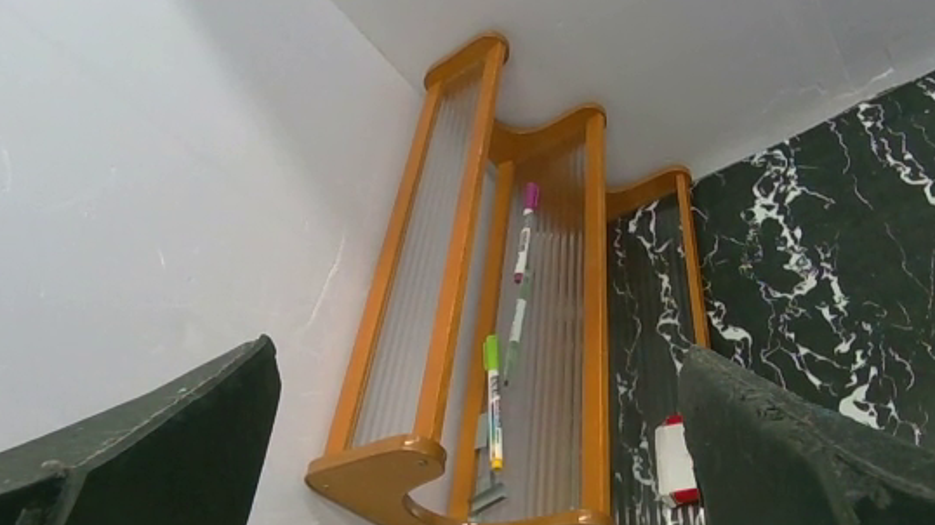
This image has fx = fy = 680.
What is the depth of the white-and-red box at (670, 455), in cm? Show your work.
Actual size ≈ 7.3 cm
Edge pixels: (664, 423), (681, 503)
Size in the image = sqrt((681 - 664)^2 + (503 - 423)^2) = 82 px
Distance = focal length * actual size / size in the image = 680 * 7.3 / 82 = 60.5 cm
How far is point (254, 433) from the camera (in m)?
0.134
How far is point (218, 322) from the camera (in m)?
0.447
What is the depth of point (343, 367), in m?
0.524
